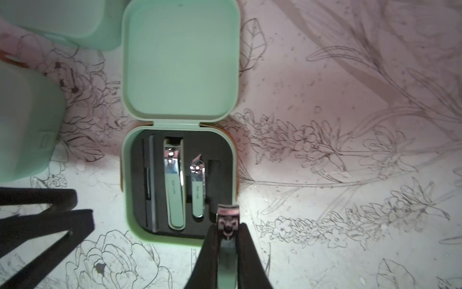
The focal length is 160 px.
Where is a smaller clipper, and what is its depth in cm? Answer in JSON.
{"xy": [198, 166], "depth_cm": 14.9}
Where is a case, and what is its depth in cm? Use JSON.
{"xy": [180, 36], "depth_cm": 15.1}
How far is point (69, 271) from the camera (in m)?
0.19
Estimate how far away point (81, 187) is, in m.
0.18
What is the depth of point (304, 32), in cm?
14.2
